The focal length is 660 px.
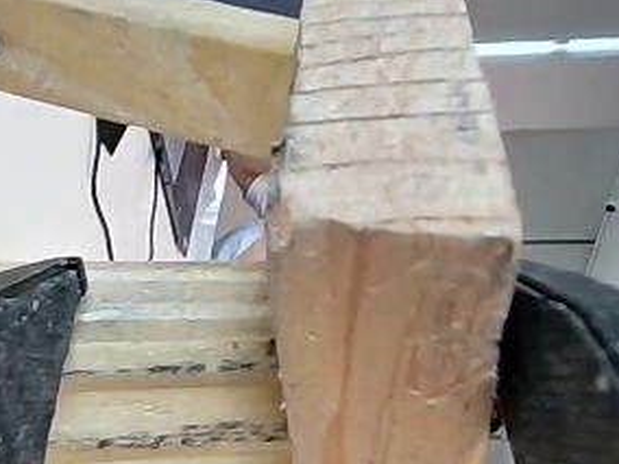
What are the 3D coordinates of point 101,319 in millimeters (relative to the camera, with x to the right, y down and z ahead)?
(-32, 14, 101)

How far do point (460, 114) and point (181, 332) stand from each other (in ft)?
0.170

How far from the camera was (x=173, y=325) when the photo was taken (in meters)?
0.101

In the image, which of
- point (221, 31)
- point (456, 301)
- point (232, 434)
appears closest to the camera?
point (456, 301)

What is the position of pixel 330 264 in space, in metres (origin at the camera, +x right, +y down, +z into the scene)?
(0.002, 0.004, 0.071)

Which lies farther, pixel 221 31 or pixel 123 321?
pixel 221 31

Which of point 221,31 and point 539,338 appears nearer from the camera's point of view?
point 539,338

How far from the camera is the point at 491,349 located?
0.076 meters

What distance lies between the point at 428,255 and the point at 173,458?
0.050 m

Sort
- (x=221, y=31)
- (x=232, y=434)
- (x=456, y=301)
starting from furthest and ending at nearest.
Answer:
(x=221, y=31) > (x=232, y=434) > (x=456, y=301)

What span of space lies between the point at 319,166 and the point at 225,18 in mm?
103

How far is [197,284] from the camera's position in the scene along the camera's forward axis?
0.108m

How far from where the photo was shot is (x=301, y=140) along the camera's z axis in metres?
0.080

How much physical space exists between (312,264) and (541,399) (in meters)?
0.033

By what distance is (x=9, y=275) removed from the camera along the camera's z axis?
89 mm

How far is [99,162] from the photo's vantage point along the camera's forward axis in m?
0.556

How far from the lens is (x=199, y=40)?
16.3 cm

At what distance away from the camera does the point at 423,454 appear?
8.4 centimetres

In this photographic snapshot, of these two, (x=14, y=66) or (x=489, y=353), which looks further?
(x=14, y=66)

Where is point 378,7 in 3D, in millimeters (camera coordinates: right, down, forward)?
(11, -36, 108)

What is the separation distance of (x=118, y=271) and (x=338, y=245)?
0.169 ft

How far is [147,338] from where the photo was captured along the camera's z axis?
9.9cm
